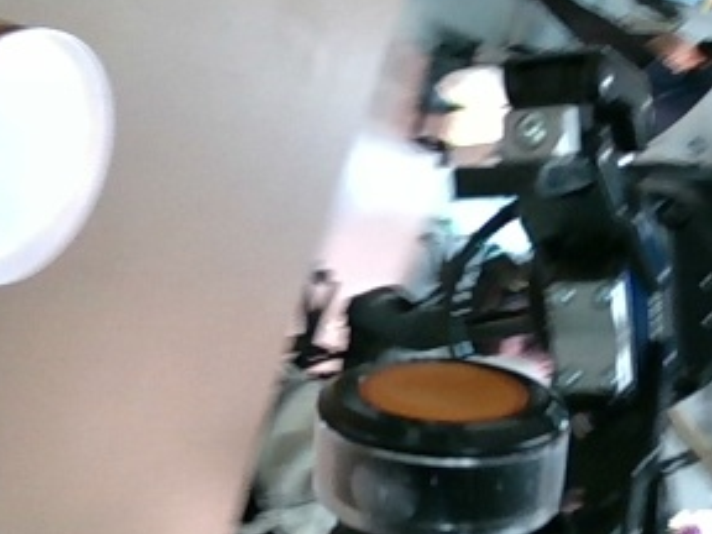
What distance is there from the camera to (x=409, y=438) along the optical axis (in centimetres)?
12.2

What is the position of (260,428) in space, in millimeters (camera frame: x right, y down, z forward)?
(-133, 234, 1418)

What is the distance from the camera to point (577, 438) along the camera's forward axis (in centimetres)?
24.2

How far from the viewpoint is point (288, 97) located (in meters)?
1.129

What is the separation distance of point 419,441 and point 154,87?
2.573 ft

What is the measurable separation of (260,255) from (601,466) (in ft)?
3.208

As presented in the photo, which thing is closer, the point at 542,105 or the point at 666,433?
the point at 542,105

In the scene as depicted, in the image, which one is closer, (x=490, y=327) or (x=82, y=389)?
(x=490, y=327)

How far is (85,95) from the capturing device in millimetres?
760

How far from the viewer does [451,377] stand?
0.460ft

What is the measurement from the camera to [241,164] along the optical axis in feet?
3.530

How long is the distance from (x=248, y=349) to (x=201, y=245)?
0.835 feet

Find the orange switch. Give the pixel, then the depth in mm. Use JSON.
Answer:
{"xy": [438, 485], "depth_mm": 120}

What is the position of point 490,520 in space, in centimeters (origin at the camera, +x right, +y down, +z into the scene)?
(1.7, 3.2, 12.1)

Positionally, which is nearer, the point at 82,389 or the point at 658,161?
the point at 658,161

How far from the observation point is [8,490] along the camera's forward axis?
0.867 m

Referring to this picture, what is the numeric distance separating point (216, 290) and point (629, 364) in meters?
0.903

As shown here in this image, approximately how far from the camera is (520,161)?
0.794ft
